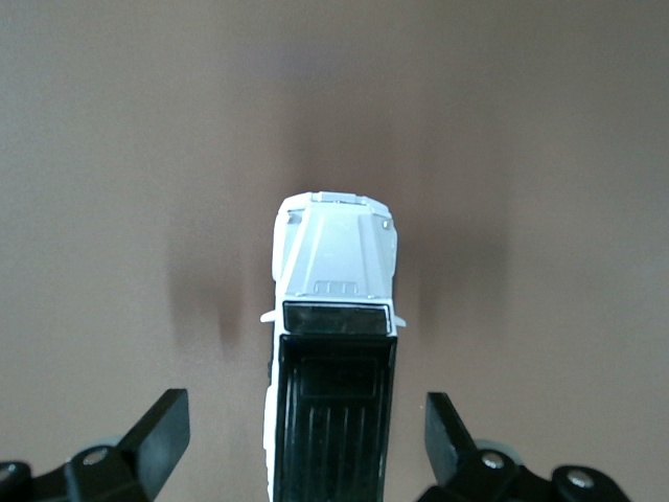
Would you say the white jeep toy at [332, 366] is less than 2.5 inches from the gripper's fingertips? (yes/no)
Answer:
Yes
